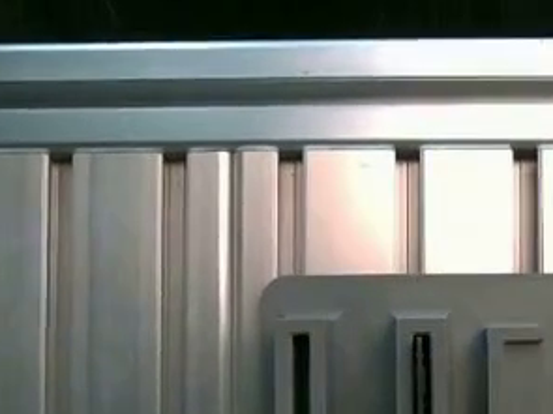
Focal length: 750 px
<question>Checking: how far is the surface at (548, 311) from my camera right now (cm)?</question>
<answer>23.0</answer>
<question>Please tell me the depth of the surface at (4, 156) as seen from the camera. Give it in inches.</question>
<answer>10.8</answer>
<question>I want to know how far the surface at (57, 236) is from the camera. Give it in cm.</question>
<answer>26.8</answer>
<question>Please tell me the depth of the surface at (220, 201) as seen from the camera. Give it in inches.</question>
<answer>10.2</answer>
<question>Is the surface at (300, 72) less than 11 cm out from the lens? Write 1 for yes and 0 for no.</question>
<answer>0</answer>
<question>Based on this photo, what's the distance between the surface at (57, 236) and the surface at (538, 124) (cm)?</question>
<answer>16.8</answer>
